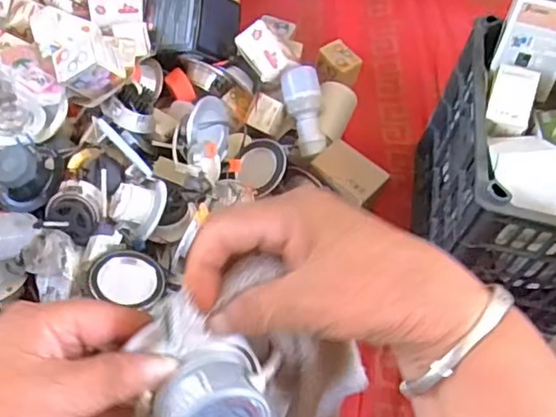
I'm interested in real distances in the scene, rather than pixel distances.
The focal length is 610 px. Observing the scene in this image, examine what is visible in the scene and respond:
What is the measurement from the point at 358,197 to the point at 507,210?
0.25m

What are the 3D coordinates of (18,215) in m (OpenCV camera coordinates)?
(-0.320, 0.008, 0.734)

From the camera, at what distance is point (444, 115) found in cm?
99.1

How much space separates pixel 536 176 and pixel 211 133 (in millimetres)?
433

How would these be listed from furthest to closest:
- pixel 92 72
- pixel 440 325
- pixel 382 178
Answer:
pixel 382 178 > pixel 92 72 > pixel 440 325

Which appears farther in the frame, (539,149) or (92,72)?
(92,72)

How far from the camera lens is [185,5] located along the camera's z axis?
957mm

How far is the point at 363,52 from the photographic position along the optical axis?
50.17 inches

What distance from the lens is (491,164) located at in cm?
72.8

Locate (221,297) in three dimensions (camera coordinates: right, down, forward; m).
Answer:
(-0.026, 0.041, 0.280)

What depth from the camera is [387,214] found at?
39.64 inches

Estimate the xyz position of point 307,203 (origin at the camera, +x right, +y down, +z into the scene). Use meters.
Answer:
(0.013, -0.002, 0.267)

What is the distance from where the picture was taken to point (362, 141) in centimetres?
108.5

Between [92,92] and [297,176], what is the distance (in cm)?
32.4

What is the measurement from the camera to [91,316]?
28.2 centimetres

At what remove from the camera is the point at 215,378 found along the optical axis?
273 mm

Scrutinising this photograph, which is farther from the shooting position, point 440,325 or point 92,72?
point 92,72

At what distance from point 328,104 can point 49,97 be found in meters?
0.44

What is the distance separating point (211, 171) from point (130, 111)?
144mm

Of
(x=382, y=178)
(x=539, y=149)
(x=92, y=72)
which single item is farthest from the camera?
(x=382, y=178)

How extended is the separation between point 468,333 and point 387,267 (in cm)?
4.4

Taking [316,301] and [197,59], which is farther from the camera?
[197,59]

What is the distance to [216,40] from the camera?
99.6cm
